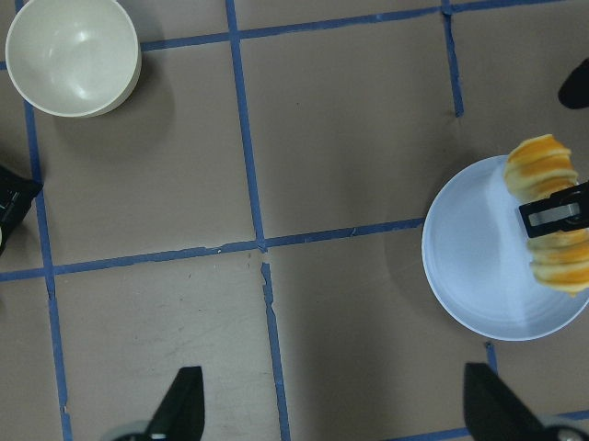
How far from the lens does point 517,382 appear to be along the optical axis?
49.4cm

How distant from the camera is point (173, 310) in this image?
48.7 cm

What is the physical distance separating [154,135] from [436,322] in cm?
38.5

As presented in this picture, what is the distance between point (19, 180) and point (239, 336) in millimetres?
296

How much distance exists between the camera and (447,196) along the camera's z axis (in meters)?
0.479

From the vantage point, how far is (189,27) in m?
0.483

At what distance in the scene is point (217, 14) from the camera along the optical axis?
1.587ft

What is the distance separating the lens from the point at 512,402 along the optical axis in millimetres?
117

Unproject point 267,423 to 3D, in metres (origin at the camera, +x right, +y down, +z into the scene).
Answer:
(-0.039, 0.232, 0.489)

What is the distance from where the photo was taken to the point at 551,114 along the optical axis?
1.610 ft

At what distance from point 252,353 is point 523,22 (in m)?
0.488

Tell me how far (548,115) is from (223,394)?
0.489m

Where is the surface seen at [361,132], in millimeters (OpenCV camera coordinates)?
(67, -99, 488)

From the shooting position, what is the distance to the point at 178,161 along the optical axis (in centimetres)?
48.5

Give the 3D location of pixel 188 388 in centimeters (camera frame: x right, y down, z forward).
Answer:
(-3.4, 5.0, 12.8)

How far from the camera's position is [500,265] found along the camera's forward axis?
489 millimetres

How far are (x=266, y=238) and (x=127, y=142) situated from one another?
190 millimetres

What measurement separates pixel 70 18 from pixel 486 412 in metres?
0.536
